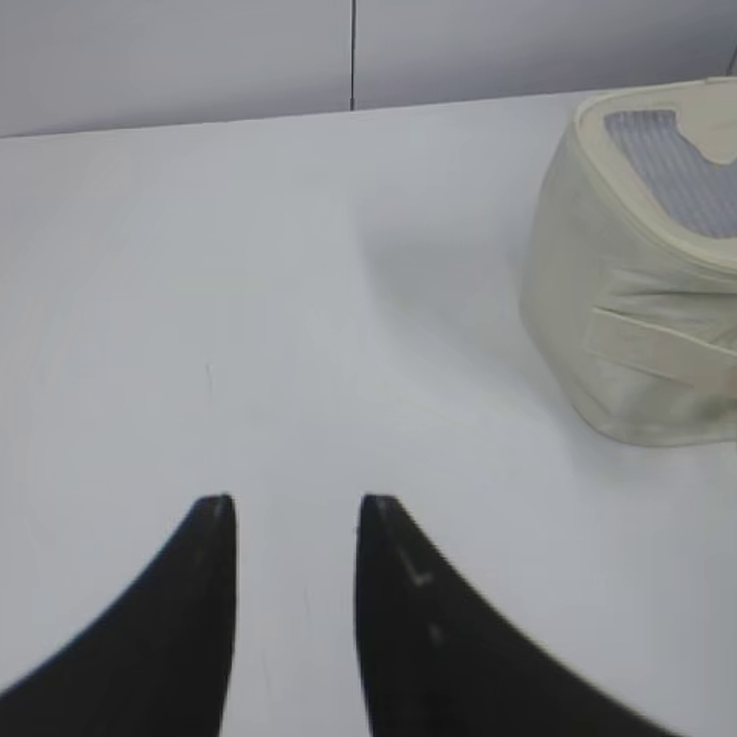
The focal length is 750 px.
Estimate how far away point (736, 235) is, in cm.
34.5
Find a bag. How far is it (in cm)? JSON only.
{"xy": [644, 306], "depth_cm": 37.1}
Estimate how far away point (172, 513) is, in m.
0.407
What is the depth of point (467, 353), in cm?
47.8
